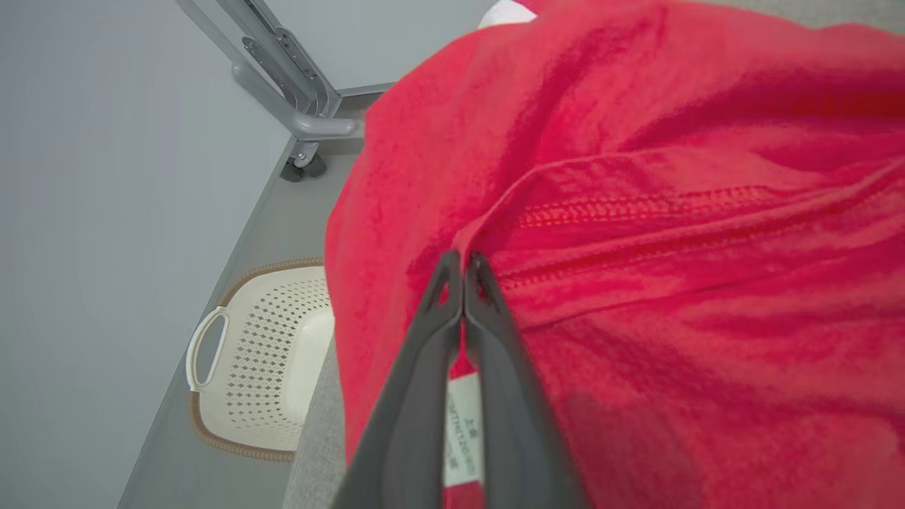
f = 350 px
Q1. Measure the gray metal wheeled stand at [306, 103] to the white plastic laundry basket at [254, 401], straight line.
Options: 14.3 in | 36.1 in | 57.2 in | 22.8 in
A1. 22.8 in

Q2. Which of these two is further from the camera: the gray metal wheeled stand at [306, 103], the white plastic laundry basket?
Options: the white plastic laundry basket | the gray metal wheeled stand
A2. the gray metal wheeled stand

